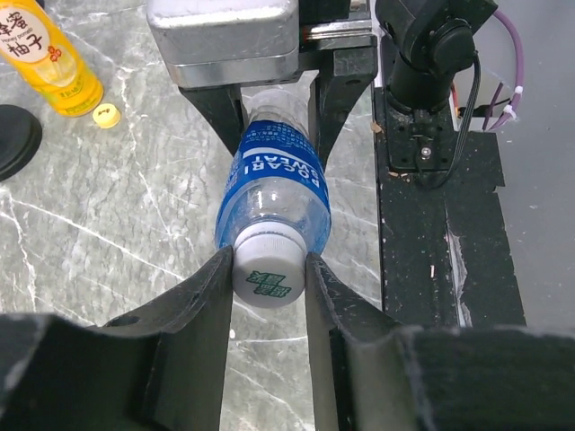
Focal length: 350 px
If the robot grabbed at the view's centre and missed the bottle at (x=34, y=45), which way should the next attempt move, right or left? Left
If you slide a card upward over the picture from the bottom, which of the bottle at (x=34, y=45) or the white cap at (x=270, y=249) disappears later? The bottle
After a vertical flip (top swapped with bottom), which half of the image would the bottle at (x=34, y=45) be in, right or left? Left
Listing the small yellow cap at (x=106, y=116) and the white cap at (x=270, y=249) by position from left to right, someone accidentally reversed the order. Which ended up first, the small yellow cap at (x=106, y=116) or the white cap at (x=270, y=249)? The white cap
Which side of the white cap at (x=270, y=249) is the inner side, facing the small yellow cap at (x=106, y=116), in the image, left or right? Left
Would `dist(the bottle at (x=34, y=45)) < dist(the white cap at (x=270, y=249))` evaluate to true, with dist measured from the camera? No
